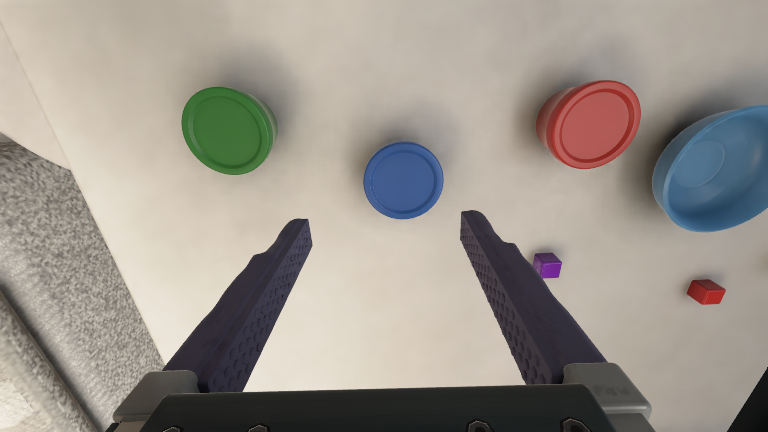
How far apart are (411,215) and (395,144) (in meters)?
0.055

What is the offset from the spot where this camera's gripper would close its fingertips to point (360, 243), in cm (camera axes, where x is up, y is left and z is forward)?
(-1.9, 2.2, 11.9)

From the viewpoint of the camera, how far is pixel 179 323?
1.067 ft

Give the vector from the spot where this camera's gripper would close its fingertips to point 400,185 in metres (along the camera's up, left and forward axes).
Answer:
(0.029, -0.012, 0.058)

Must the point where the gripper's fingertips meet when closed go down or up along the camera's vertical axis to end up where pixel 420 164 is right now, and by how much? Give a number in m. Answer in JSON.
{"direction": "up", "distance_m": 0.044}

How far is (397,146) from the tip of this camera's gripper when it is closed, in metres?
0.071

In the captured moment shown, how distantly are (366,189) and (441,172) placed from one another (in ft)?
0.181

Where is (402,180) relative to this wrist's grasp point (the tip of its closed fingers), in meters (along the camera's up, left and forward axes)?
(0.033, -0.013, 0.057)

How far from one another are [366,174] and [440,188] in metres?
0.055

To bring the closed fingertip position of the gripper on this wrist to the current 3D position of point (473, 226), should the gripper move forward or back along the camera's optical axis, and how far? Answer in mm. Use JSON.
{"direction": "back", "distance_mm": 23}

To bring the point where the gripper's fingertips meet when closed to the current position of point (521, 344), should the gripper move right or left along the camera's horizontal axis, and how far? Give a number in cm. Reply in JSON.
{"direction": "right", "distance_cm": 3.9}

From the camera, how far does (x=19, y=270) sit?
1.834 feet

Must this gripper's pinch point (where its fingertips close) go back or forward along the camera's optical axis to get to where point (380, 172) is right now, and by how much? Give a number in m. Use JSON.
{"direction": "forward", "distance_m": 0.054}

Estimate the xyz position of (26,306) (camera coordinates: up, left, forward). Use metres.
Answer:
(-0.168, 0.662, 0.573)

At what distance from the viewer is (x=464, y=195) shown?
0.268 metres

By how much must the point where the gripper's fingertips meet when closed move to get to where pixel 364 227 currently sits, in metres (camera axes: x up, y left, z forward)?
(-0.004, 0.018, 0.112)

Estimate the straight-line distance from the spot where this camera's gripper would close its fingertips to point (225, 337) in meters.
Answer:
0.096

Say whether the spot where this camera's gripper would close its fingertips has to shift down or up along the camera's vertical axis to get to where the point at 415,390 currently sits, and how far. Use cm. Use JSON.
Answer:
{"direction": "down", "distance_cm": 2.6}

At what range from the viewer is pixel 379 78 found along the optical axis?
23.0 centimetres

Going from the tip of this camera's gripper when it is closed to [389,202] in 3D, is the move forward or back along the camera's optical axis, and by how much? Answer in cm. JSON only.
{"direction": "forward", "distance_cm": 6.4}
